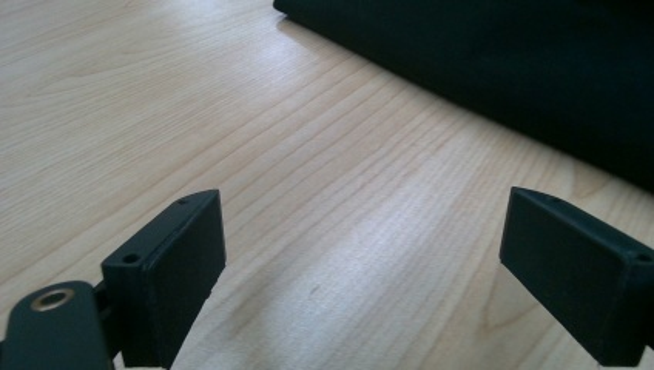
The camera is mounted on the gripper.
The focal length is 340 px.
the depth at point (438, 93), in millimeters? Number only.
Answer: 173
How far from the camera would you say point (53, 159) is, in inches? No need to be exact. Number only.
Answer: 6
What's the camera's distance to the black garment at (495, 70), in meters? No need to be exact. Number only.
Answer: 0.15
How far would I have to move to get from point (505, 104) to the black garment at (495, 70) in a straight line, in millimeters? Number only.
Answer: 16
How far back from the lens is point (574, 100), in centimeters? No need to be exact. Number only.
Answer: 14
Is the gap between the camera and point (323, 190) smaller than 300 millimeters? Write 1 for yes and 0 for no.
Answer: 1
